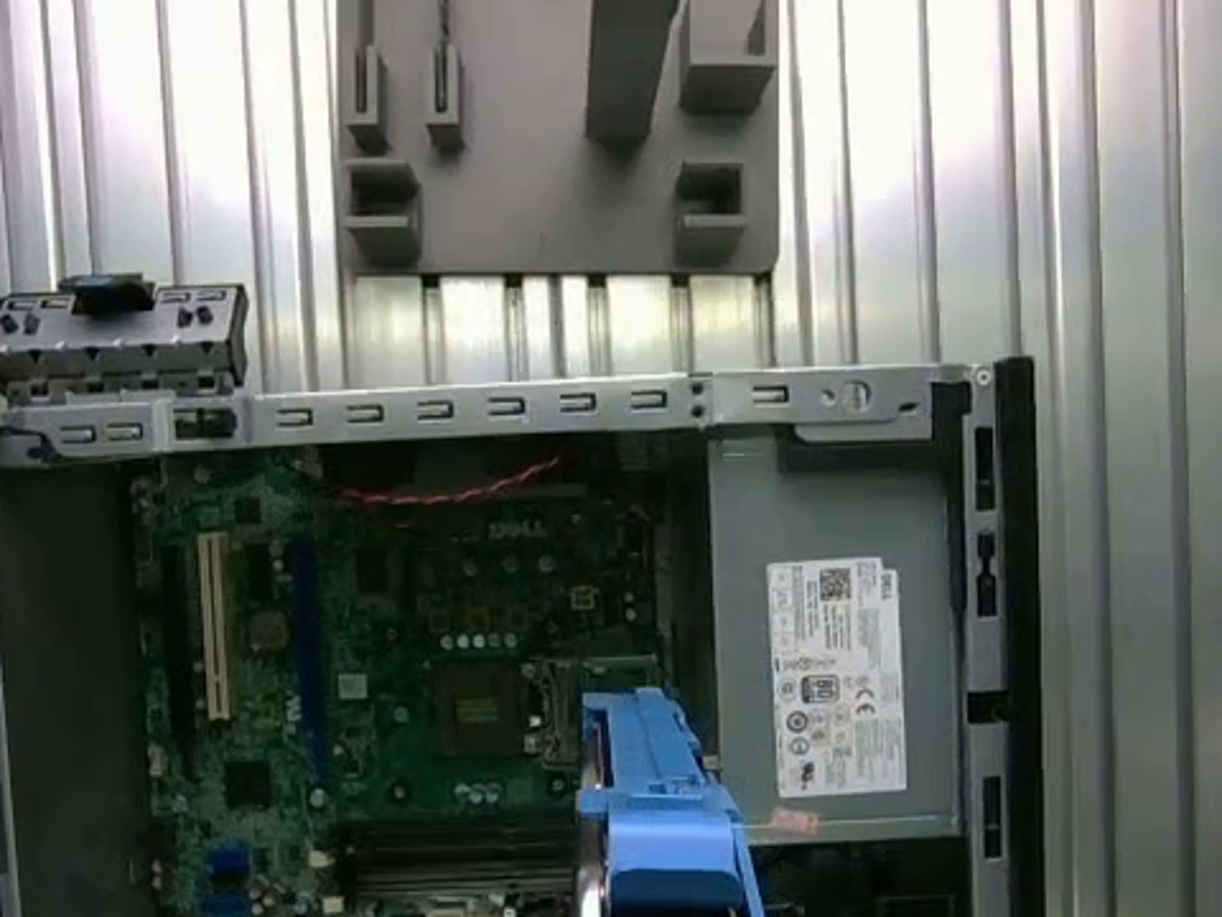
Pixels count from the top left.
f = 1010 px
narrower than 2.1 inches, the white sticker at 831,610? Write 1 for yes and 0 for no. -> 1
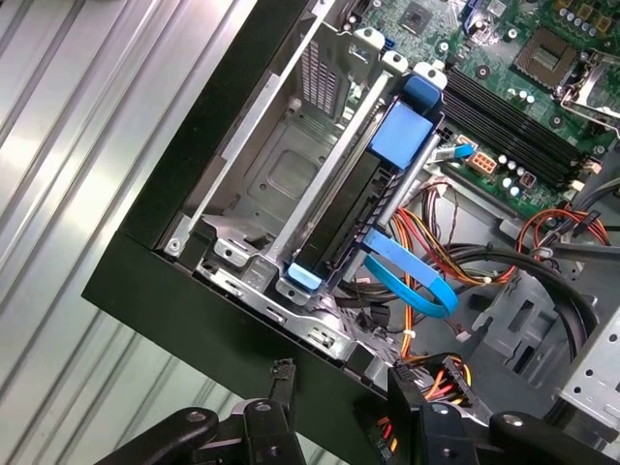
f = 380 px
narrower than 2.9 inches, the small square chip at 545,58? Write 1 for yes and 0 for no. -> 1
